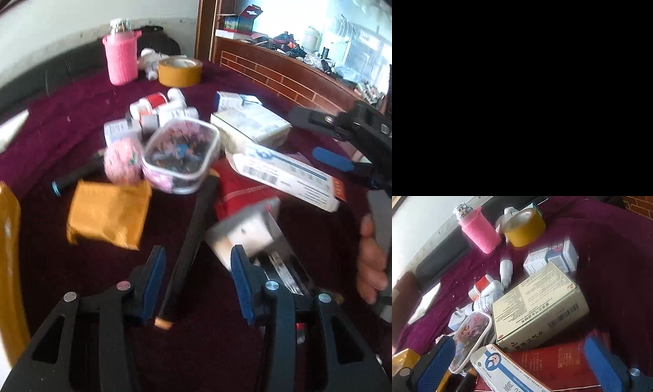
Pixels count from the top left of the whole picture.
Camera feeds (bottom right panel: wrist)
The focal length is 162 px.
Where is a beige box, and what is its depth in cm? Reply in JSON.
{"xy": [540, 309], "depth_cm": 15.7}
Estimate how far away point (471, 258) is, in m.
0.60
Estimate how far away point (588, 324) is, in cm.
15.4
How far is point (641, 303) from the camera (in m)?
0.13
